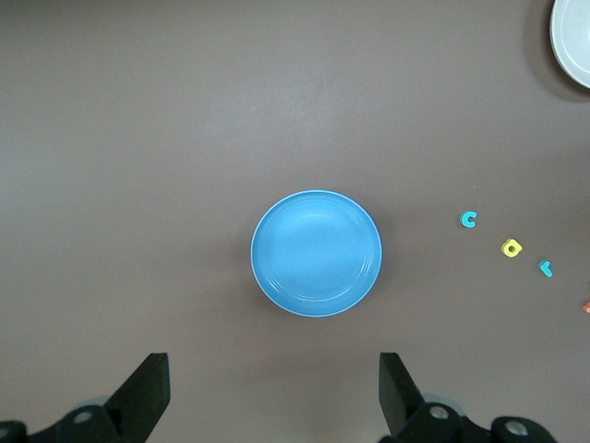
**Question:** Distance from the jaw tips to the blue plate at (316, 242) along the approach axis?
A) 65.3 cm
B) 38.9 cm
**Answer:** B

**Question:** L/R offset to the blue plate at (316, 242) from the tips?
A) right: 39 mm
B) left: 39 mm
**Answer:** A

